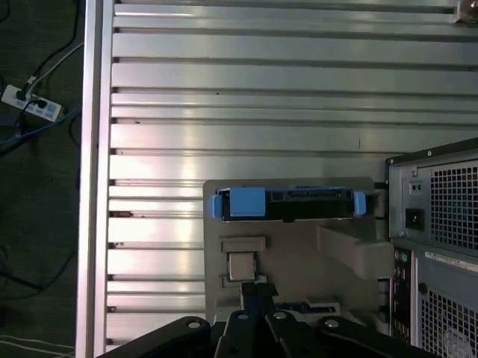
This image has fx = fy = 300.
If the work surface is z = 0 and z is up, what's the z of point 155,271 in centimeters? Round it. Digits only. 0
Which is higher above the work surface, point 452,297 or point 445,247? point 452,297
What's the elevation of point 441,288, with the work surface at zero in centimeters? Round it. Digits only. 10
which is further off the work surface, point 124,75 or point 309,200 point 309,200
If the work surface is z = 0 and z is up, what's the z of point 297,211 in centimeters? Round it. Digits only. 16
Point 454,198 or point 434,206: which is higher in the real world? point 454,198
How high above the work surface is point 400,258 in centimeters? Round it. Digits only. 3
